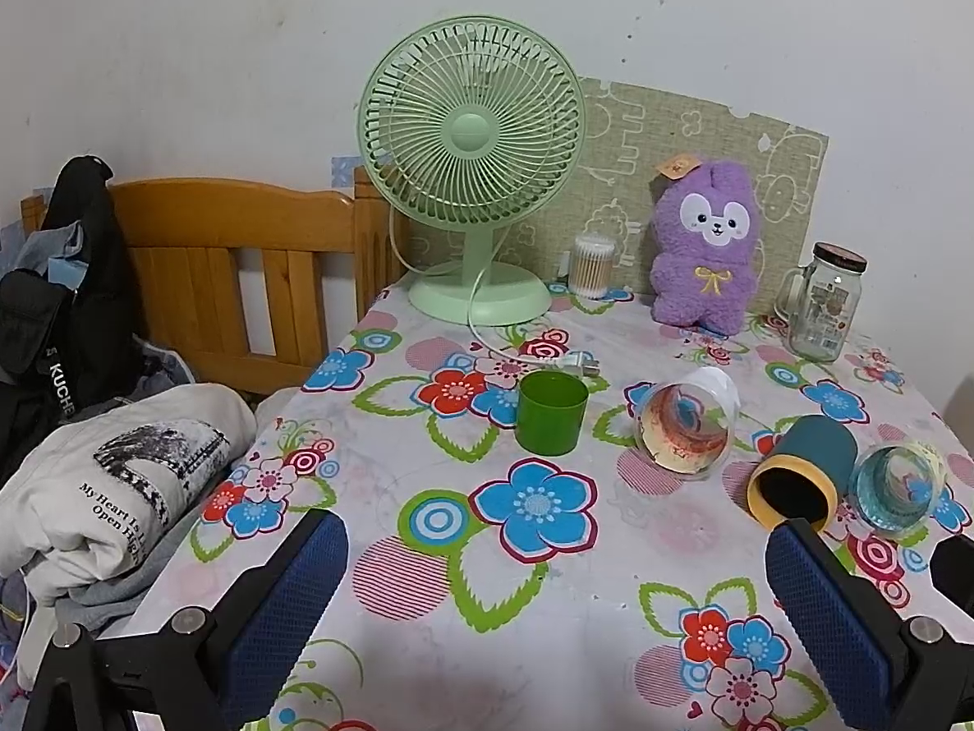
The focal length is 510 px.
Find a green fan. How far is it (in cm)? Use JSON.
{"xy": [471, 167], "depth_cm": 43.6}
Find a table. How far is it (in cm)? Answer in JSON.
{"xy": [549, 659], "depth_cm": 23.2}
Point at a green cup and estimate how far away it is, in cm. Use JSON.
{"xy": [551, 411], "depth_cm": 35.9}
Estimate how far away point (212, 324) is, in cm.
73.3
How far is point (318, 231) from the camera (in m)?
0.646
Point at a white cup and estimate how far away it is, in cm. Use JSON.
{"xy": [686, 425], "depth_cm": 43.0}
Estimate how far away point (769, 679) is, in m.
0.223
